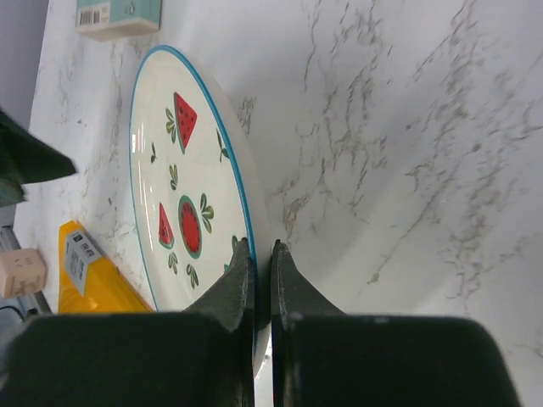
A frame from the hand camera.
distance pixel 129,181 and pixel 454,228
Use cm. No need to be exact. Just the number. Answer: 33
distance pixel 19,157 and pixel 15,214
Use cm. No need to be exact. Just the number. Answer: 52
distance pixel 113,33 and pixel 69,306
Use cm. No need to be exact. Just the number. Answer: 37
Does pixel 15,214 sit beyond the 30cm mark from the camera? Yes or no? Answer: yes
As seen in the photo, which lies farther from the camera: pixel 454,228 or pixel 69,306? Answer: pixel 69,306
